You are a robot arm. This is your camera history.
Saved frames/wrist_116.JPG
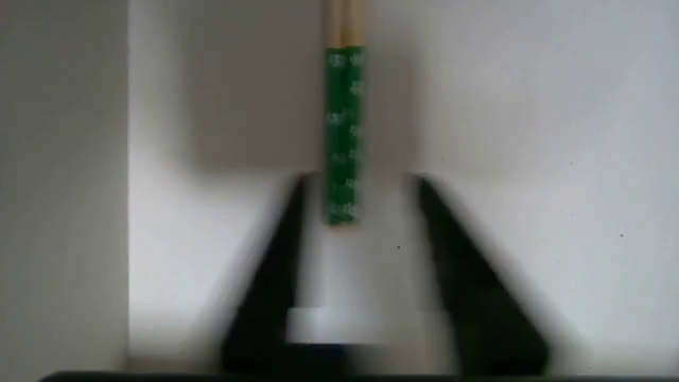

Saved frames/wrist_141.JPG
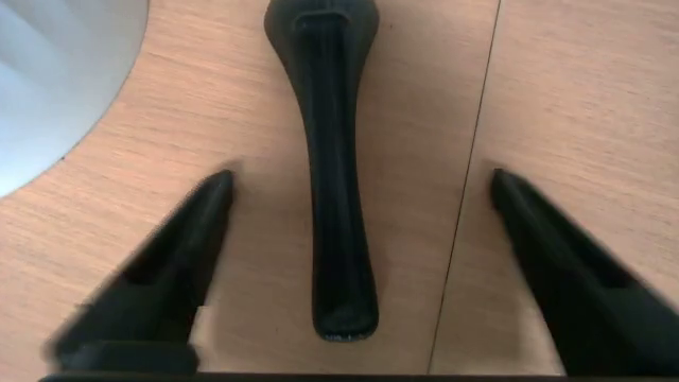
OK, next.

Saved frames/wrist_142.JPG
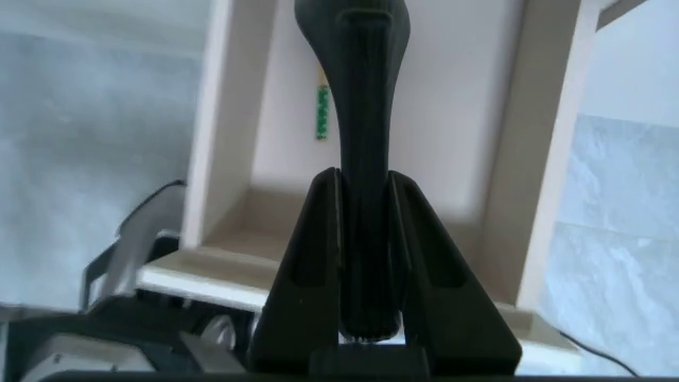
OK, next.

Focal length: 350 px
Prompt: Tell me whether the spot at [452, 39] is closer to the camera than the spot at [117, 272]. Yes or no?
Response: yes

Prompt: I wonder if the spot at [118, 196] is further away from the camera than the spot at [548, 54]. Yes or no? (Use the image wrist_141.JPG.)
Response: no

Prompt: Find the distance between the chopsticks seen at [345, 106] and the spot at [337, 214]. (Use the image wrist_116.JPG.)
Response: Between the chopsticks seen at [345, 106] and the spot at [337, 214], the distance is 1.9in.

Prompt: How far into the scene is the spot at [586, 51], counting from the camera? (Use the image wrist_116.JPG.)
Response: The spot at [586, 51] lies at roughly 6.2in from the camera.

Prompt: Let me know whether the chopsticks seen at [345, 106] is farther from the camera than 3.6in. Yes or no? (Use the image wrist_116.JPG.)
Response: yes

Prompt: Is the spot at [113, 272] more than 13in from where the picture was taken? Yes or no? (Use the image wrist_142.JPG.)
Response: yes

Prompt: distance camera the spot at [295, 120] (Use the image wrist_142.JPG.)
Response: The distance from the camera to the spot at [295, 120] comes out to 19.2in.

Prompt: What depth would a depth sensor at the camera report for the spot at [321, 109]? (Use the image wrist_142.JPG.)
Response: The distance from the camera to the spot at [321, 109] is 18.9in.

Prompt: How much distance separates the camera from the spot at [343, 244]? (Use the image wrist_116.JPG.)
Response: The spot at [343, 244] is at a depth of 6.8in.

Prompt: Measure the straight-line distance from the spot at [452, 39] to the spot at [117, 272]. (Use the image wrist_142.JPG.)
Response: The straight-line distance between the spot at [452, 39] and the spot at [117, 272] is 27.9in.

